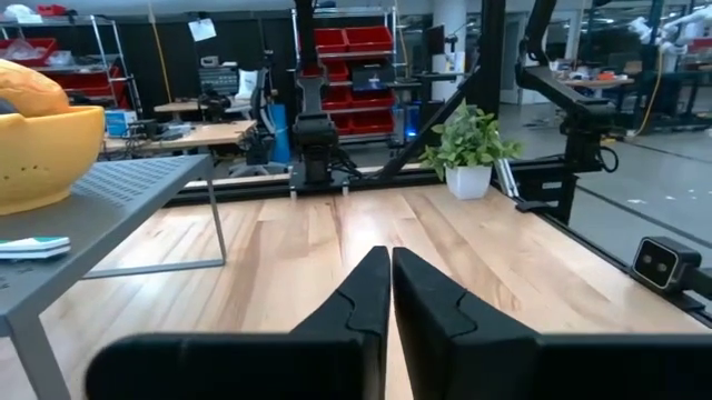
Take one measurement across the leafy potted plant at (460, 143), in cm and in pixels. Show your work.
Physical span ≈ 12.6 cm
Endpoints: (441, 124), (491, 172)
Apparent span = √((491 − 441)² + (172 − 124)²) = 69 px
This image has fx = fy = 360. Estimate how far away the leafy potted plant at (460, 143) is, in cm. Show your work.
Depth = focal length × physical span / apparent span = 360 × 12.6 / 69 = 65.7 cm
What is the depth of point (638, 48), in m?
4.857
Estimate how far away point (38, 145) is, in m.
0.251
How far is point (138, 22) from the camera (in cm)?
427.7
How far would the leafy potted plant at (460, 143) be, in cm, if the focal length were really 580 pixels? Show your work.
Depth = focal length × physical span / apparent span = 580 × 12.6 / 69 = 105.9 cm
